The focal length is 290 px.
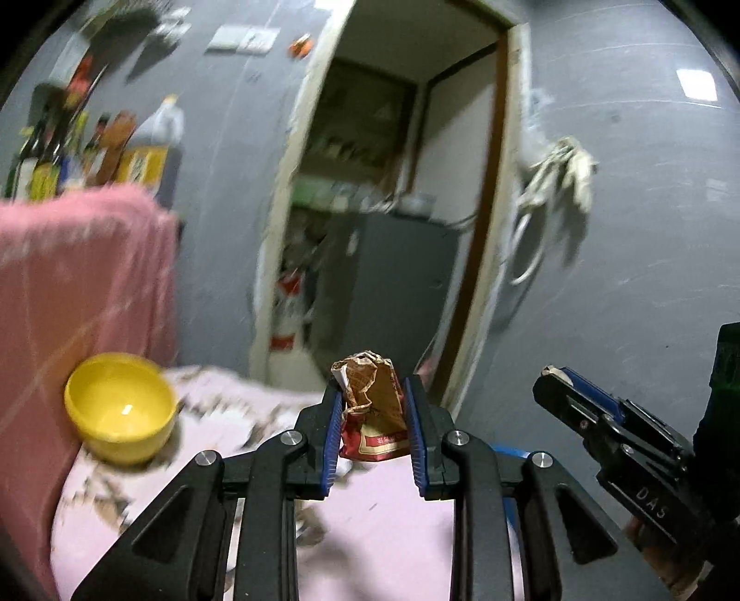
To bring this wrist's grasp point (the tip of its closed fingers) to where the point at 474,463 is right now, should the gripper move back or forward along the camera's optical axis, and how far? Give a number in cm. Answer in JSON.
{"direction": "back", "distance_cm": 6.5}

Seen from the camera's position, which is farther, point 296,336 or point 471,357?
point 296,336

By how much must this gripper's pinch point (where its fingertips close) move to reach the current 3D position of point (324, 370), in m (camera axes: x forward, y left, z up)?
(1.273, 0.235, -0.264)

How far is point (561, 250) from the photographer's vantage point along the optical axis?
766mm

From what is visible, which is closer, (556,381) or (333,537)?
(556,381)

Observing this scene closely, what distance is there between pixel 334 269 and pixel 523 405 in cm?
100.9

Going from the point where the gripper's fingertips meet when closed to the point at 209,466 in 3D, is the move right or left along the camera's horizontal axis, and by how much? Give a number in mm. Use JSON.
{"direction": "left", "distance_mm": 46}

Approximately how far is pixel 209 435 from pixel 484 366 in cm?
97.7

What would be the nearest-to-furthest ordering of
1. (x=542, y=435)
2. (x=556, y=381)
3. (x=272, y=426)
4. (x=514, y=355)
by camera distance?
(x=556, y=381), (x=272, y=426), (x=542, y=435), (x=514, y=355)

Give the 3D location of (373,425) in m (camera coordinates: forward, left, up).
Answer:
(0.112, -0.001, -0.048)

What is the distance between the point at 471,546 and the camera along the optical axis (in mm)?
41

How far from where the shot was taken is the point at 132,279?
295 mm

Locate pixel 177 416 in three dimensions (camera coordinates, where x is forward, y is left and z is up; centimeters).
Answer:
(27.4, 24.1, -13.0)

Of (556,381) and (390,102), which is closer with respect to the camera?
(556,381)

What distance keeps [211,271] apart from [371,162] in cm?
165.5

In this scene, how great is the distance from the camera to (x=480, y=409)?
3.429ft

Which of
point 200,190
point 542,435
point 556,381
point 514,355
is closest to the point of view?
point 556,381

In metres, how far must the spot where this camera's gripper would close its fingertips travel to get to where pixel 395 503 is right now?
0.201

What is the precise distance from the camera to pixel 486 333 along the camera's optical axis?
970 millimetres

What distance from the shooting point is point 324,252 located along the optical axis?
4.910 feet

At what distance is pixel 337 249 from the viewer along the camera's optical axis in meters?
1.324

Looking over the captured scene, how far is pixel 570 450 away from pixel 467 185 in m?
1.245

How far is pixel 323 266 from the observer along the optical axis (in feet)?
4.864

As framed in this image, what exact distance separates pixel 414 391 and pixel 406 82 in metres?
2.446

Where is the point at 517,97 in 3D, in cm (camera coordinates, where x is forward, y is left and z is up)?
(74.3, -55.8, 81.8)

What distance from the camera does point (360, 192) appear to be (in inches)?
77.43

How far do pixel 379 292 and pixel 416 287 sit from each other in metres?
0.183
